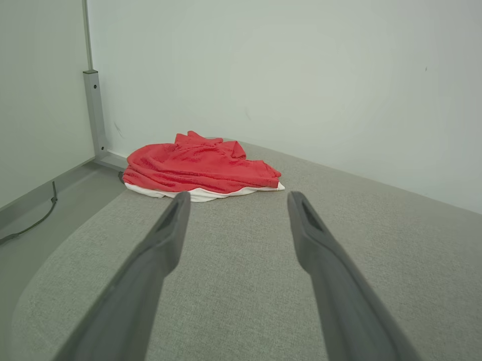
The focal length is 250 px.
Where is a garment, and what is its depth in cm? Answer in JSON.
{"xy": [199, 167], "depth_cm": 40.4}
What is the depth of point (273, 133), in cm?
70.7
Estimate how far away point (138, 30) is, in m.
0.684
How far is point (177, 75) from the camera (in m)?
0.712
